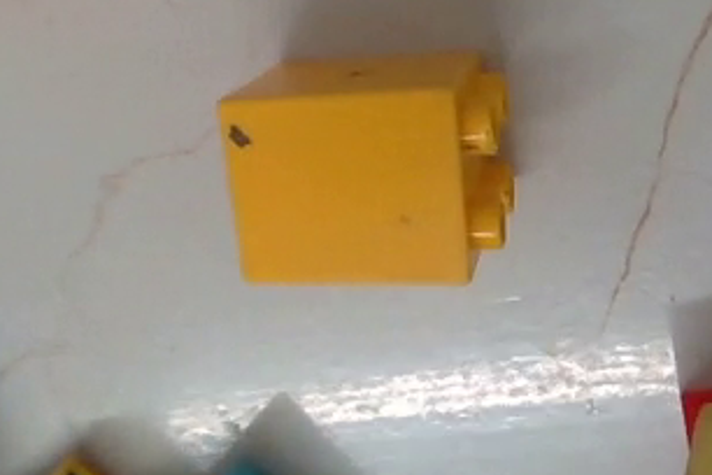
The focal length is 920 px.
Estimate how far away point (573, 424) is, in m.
0.177
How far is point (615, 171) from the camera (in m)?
0.162
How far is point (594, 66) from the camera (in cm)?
15.8
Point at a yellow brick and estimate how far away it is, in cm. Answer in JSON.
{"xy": [357, 171], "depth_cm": 14.2}
